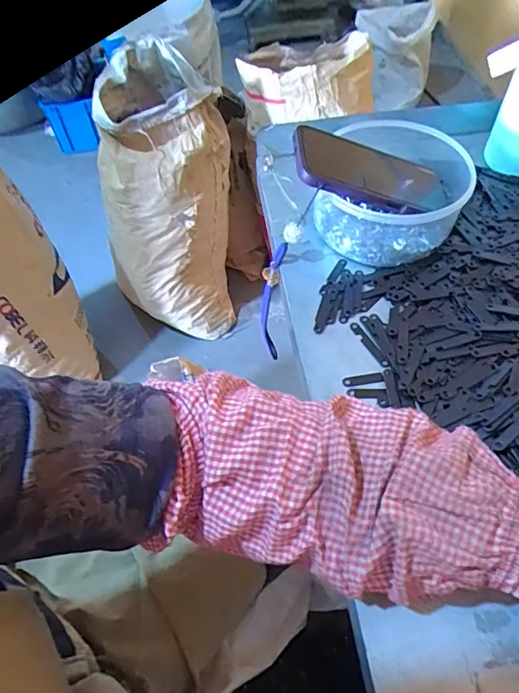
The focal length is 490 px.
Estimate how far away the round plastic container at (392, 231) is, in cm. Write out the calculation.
Edges: (318, 195), (472, 195)
Physical span ≈ 15.6 cm
Apparent span = 472 − 318 = 154 px
Depth = focal length × physical span ÷ apparent span = 490 × 15.6 ÷ 154 = 49.6 cm
